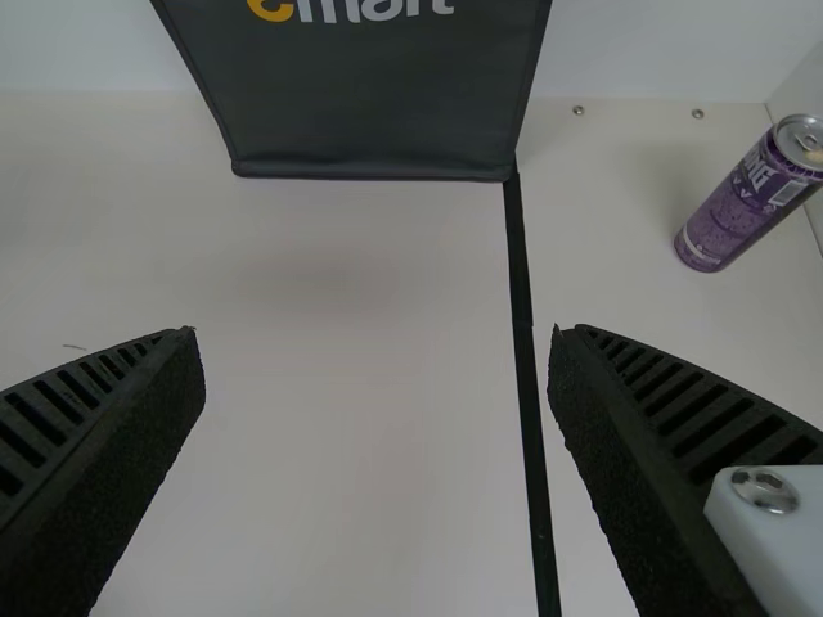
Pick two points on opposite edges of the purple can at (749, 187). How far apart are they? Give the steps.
Physical span ≈ 5.6 cm
Edges: (732, 170), (782, 220)
Apparent span = sqrt((782 - 732)^2 + (220 - 170)^2) = 71 px
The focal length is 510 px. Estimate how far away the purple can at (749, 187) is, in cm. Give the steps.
Distance = focal length * physical span / apparent span = 510 * 5.6 / 71 = 40.2 cm
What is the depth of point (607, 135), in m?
0.57
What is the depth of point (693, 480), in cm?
7.1
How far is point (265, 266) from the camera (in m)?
0.50
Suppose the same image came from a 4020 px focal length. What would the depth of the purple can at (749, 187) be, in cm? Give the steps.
Distance = focal length * physical span / apparent span = 4020 * 5.6 / 71 = 317.1 cm
